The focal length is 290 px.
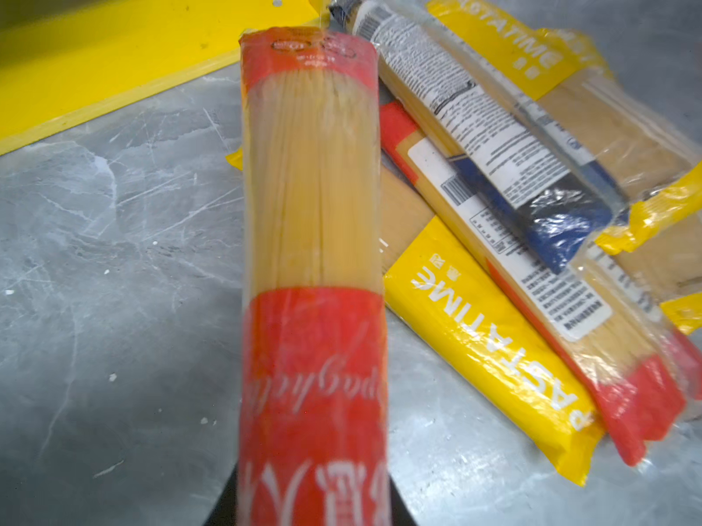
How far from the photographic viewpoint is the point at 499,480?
0.659 ft

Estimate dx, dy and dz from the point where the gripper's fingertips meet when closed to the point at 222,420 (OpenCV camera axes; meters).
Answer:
(-0.072, 0.046, 0.092)

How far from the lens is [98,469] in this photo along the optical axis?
0.17m

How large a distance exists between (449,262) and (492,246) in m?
0.03

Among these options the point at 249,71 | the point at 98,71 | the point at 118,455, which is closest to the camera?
the point at 249,71

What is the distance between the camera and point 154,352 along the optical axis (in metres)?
0.19

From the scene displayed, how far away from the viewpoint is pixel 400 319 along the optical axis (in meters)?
0.22

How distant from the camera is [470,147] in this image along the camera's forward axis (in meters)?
0.21

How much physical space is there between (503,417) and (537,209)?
0.428 ft

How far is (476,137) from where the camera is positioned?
21.1 cm

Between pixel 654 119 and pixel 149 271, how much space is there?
382mm

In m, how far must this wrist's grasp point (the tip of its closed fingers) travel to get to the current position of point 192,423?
0.14

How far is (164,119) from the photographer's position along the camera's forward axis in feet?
0.82

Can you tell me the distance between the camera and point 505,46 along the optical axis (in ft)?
0.89

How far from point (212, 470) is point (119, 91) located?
299 millimetres

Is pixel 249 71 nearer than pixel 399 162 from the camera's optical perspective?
Yes

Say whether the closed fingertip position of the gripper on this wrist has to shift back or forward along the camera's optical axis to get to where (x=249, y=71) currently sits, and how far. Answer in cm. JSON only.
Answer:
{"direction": "forward", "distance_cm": 3.5}

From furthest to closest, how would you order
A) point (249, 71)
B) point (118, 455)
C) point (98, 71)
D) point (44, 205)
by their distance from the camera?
point (98, 71) > point (44, 205) > point (118, 455) > point (249, 71)

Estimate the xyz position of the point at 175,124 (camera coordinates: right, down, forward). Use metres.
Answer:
(-0.160, -0.118, 0.250)

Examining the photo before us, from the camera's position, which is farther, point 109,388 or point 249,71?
point 109,388

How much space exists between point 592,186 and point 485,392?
0.444ft

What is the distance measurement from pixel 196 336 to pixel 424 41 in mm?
269

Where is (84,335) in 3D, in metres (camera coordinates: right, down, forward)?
(-0.190, 0.049, 0.186)

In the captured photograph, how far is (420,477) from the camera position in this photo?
7.63 inches

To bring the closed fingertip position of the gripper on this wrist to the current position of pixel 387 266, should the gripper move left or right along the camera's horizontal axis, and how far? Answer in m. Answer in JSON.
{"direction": "right", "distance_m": 0.037}

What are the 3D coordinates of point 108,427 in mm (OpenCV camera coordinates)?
(-159, 102, 172)
